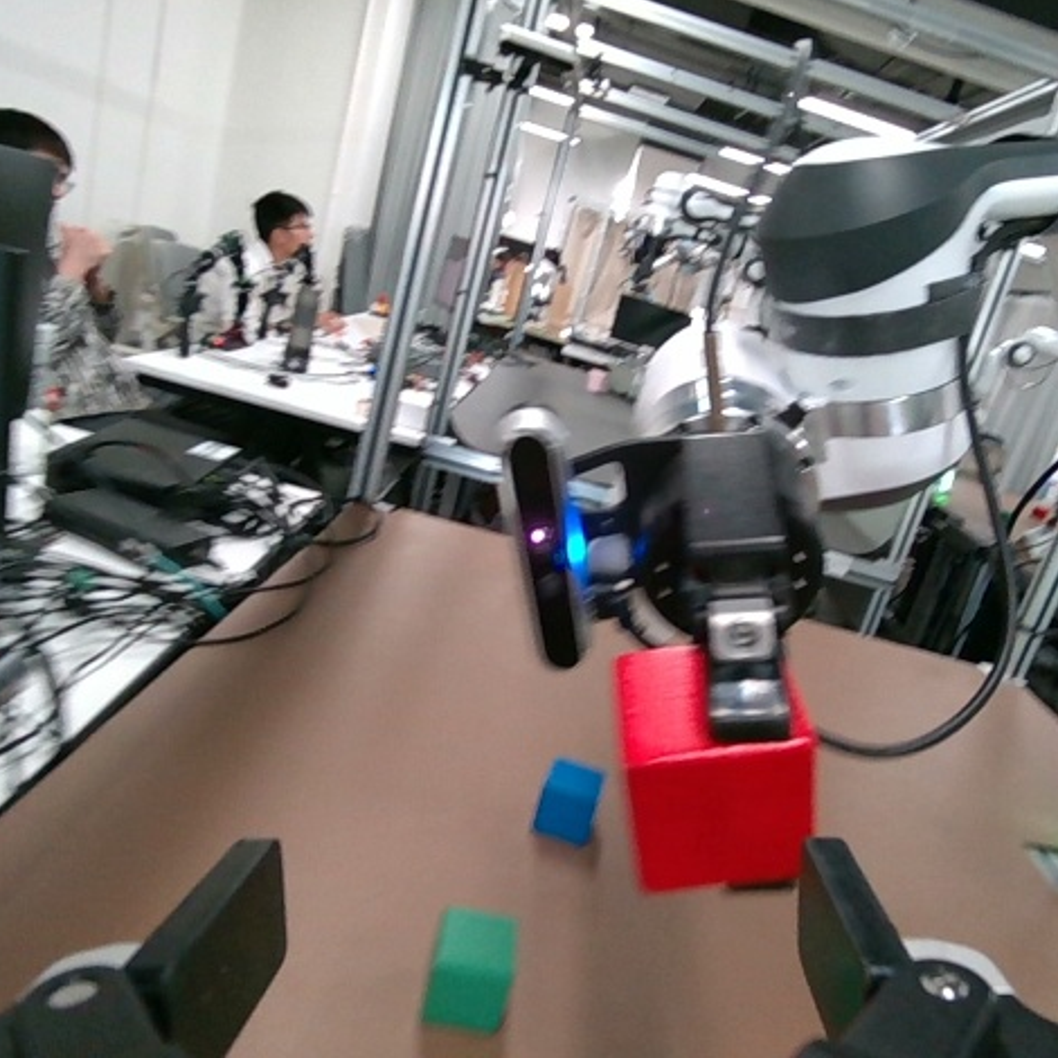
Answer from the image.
- To be at the blue cube at x=572, y=802, must the red block at x=716, y=779 go farther from the camera or closer to it?
- farther
- Can you confirm whether the blue cube at x=572, y=802 is wider than 2 cm? True or false?
- true
- Does the red block at x=716, y=779 have to move left or right to be centred horizontally in the picture?
- left
